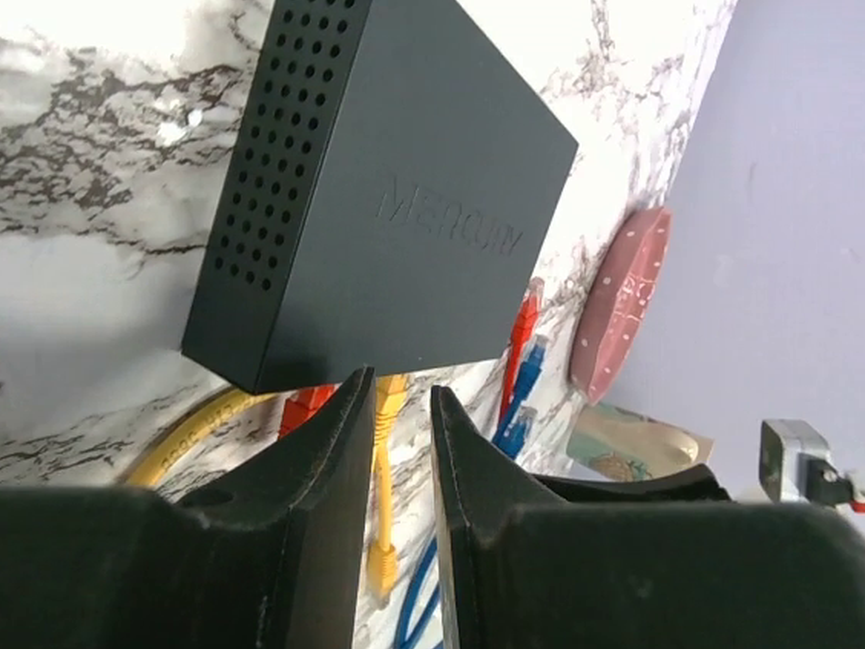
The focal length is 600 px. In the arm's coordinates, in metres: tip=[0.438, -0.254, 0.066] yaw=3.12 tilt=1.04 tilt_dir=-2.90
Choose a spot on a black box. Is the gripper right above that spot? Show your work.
Black box: pixel (399, 168)
Going straight down, the gripper lands at: (341, 369)
Error right in the picture ≈ 0.027 m
Error up in the picture ≈ 0.046 m
Picture right, in the arm's axes = (cos(yaw), sin(yaw)) = (cos(3.12), sin(3.12)) = (-1.000, 0.022)
Picture up, in the arm's axes = (-sin(yaw), cos(yaw)) = (-0.022, -1.000)
Move = error right × picture right + error up × picture up = 0.027 × (-1.000, 0.022) + 0.046 × (-0.022, -1.000) = (-0.028, -0.045) m
Goal = tip + move = (0.438, -0.254) + (-0.028, -0.045) = (0.410, -0.299) m
Length of the move = √((-0.028)² + (-0.045)²) = 0.053 m
Lined up (within 0.02 m)? 0.053 ≥ 0.02, so no
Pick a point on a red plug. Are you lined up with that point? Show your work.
Red plug: pixel (296, 405)
Going straight down, the gripper lands at: (341, 369)
Error right in the picture ≈ -0.002 m
Error up in the picture ≈ -0.021 m
Picture right, in the arm's axes = (cos(yaw), sin(yaw)) = (cos(3.12), sin(3.12)) = (-1.000, 0.022)
Picture up, in the arm's axes = (-sin(yaw), cos(yaw)) = (-0.022, -1.000)
Move = error right × picture right + error up × picture up = -0.002 × (-1.000, 0.022) + (-0.021) × (-0.022, -1.000) = (0.002, 0.021) m
Goal = tip + move = (0.438, -0.254) + (0.002, 0.021) = (0.440, -0.233) m
Length of the move = √(0.002² + 0.021²) = 0.021 m
Lined up (within 0.02 m)? 0.021 ≥ 0.02, so no
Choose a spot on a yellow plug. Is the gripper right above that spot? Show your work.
Yellow plug: pixel (391, 388)
Going straight down, the gripper lands at: (341, 369)
Error right in the picture ≈ 0.034 m
Error up in the picture ≈ -0.039 m
Picture right, in the arm's axes = (cos(yaw), sin(yaw)) = (cos(3.12), sin(3.12)) = (-1.000, 0.022)
Picture up, in the arm's axes = (-sin(yaw), cos(yaw)) = (-0.022, -1.000)
Move = error right × picture right + error up × picture up = 0.034 × (-1.000, 0.022) + (-0.039) × (-0.022, -1.000) = (-0.033, 0.040) m
Goal = tip + move = (0.438, -0.254) + (-0.033, 0.040) = (0.405, -0.214) m
Length of the move = √((-0.033)² + 0.040²) = 0.052 m
Lined up (within 0.02 m)? 0.052 ≥ 0.02, so no
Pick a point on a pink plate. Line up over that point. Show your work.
Pink plate: pixel (606, 316)
Going straight down, the gripper lands at: (341, 369)
Error right in the picture ≈ 0.316 m
Error up in the picture ≈ -0.186 m (measured parallel to the ground, though from here the point appears above the landing spot)
Picture right, in the arm's axes = (cos(yaw), sin(yaw)) = (cos(3.12), sin(3.12)) = (-1.000, 0.022)
Picture up, in the arm's axes = (-sin(yaw), cos(yaw)) = (-0.022, -1.000)
Move = error right × picture right + error up × picture up = 0.316 × (-1.000, 0.022) + (-0.186) × (-0.022, -1.000) = (-0.312, 0.193) m
Goal = tip + move = (0.438, -0.254) + (-0.312, 0.193) = (0.126, -0.061) m
Length of the move = √((-0.312)² + 0.193²) = 0.367 m
Lined up already (within 0.02 m)? 0.367 ≥ 0.02, so no
